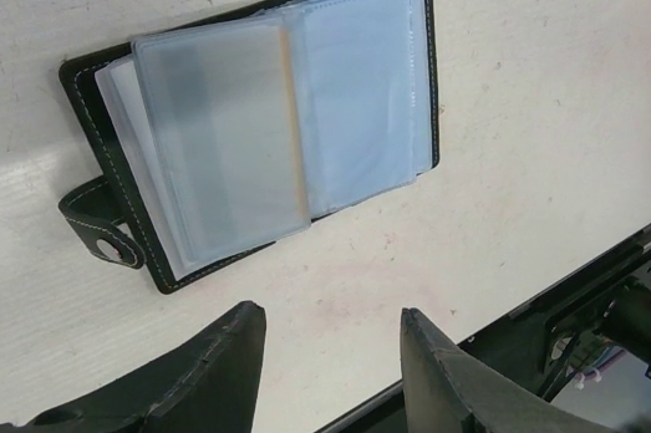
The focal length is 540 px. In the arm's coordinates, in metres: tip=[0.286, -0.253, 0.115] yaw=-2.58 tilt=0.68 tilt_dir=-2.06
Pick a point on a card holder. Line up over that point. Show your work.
Card holder: at (253, 195)
Going straight down, the gripper lands at: (198, 190)
Offset right in the image ≈ 0.023 m
Offset up in the image ≈ -0.009 m
Image right, in the arm's axes = (cos(yaw), sin(yaw)) = (cos(-2.58), sin(-2.58)) = (-0.846, -0.533)
Image up, in the arm's axes = (-sin(yaw), cos(yaw)) = (0.533, -0.846)
Move = offset right × image right + offset up × image up = 0.023 × (-0.846, -0.533) + (-0.009) × (0.533, -0.846) = (-0.024, -0.005) m
New position = tip + move = (0.286, -0.253) + (-0.024, -0.005) = (0.262, -0.258) m
Distance to move = √((-0.024)² + (-0.005)²) = 0.025 m
Lined up before the move (within 0.02 m)? 0.025 ≥ 0.02, so no
